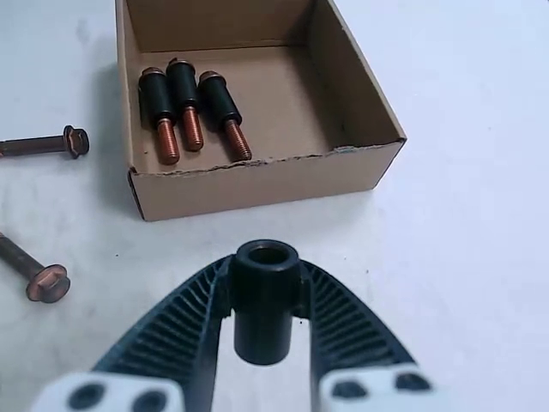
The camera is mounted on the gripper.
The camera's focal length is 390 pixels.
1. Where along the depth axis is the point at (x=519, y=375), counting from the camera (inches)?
8.1
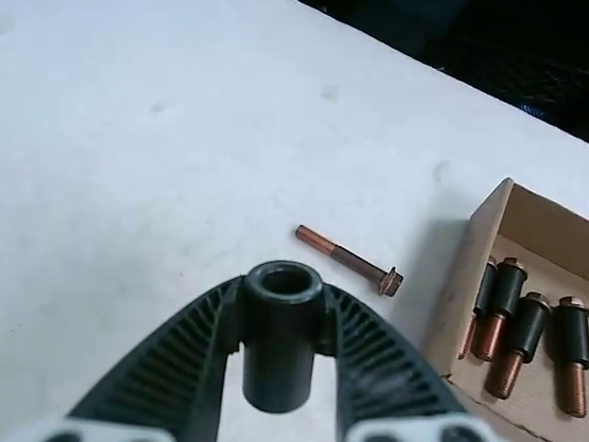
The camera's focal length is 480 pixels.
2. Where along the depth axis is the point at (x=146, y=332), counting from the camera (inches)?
10.5
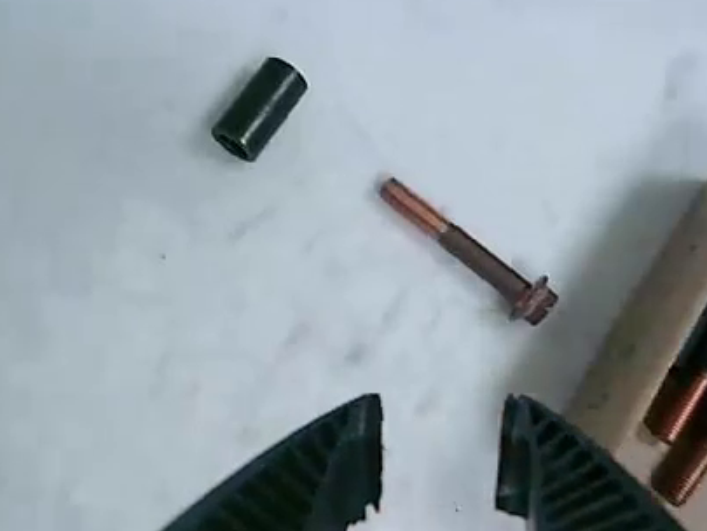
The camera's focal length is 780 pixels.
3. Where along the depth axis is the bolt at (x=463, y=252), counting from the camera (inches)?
11.1
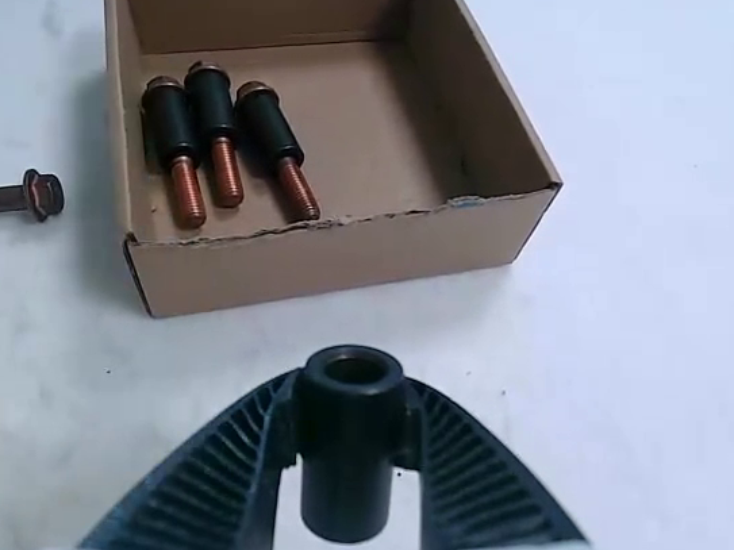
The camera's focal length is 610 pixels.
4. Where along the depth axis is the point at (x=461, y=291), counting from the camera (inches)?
9.8
